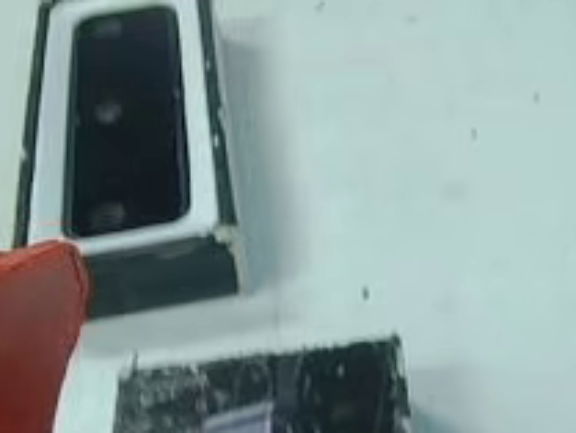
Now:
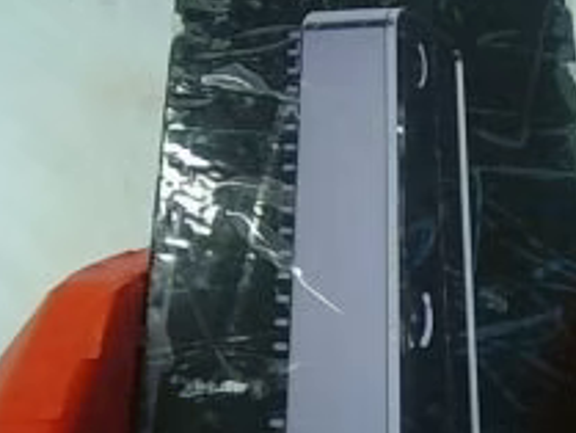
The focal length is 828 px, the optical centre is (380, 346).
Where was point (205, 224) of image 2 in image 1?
out of view
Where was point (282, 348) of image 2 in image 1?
out of view
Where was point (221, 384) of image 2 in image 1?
out of view
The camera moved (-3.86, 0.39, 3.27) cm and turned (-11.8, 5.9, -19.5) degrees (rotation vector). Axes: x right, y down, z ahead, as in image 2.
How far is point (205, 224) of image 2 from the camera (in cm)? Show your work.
Same point in image 1: out of view, so can't triangulate
Estimated depth ≈ 11.0 cm
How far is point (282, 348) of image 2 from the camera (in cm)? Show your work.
Same point in image 1: out of view, so can't triangulate
Estimated depth ≈ 10.4 cm
